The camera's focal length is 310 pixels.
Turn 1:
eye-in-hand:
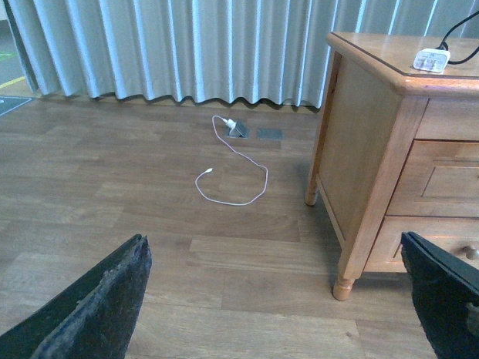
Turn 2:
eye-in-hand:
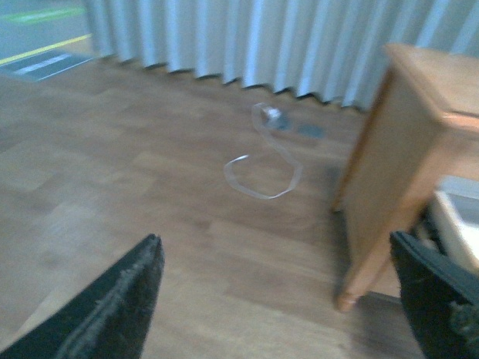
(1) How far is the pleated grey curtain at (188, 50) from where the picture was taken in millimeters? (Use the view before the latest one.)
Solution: 1651 mm
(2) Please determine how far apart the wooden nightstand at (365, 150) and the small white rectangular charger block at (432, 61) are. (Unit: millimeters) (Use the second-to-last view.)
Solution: 182 mm
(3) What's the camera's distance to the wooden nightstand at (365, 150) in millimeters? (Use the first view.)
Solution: 557 mm
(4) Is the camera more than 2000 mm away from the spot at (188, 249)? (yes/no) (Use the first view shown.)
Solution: no
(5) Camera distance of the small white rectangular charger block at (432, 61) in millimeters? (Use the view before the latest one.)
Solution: 415 mm
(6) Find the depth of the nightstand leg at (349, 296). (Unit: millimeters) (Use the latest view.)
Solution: 660 mm
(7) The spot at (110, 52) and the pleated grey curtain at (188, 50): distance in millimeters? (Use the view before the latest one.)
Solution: 416 mm
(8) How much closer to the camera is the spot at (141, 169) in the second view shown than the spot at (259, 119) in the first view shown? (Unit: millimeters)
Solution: 577 mm
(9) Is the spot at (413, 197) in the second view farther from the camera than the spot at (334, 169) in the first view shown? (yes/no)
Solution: no
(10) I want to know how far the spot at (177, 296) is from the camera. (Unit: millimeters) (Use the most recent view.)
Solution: 712 mm
